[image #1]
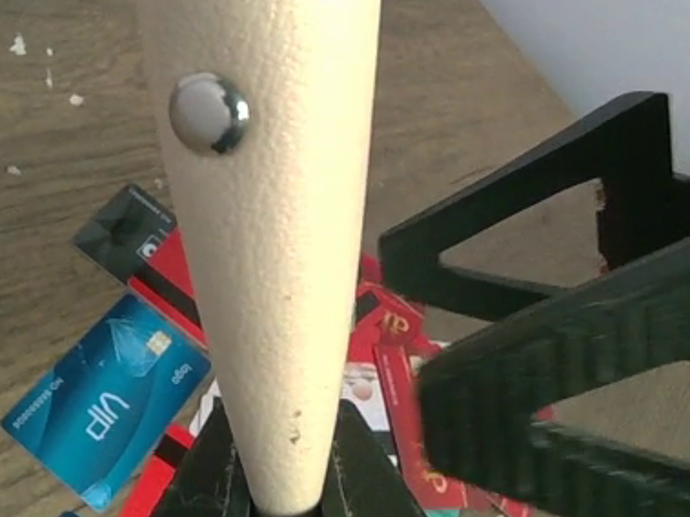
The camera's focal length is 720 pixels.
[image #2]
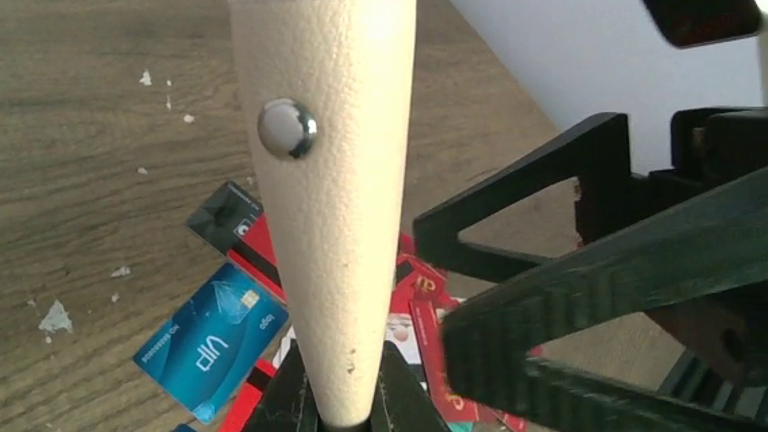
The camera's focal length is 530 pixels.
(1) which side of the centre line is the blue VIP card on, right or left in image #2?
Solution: Left.
